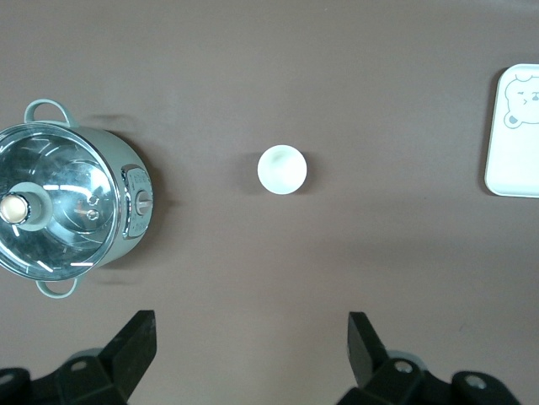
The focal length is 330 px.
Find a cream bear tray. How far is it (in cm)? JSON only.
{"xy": [511, 175], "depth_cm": 56.5}
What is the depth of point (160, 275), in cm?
63.7
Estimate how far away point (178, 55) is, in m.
0.582
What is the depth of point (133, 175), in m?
0.520
